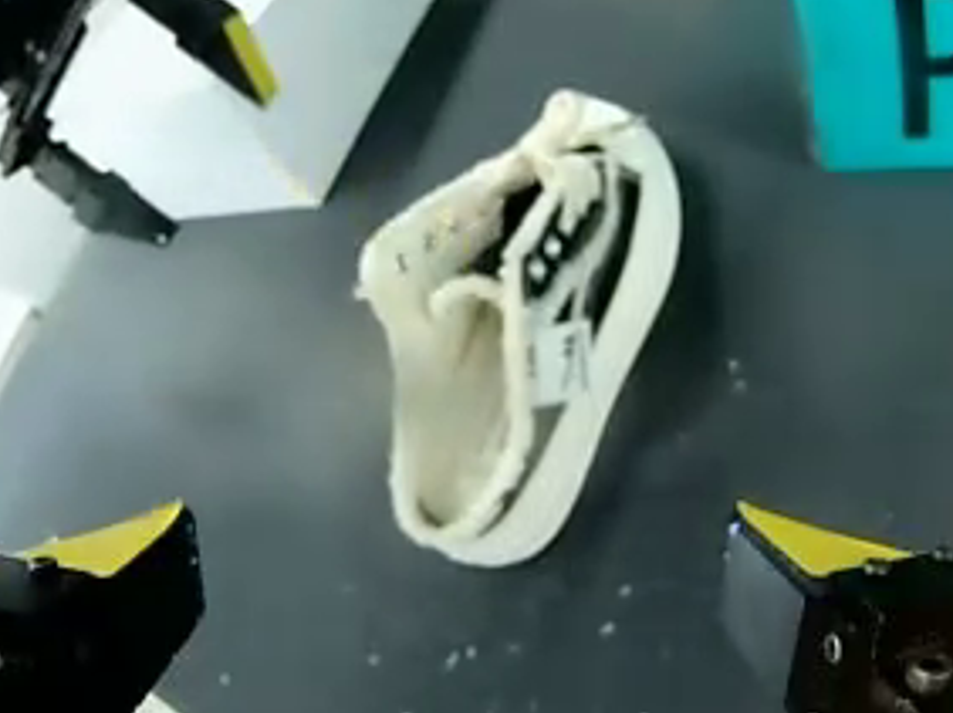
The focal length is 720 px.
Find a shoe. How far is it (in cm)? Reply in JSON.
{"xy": [511, 288], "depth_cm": 28.8}
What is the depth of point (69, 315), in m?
0.688
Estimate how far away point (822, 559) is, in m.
0.087
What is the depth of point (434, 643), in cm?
30.9
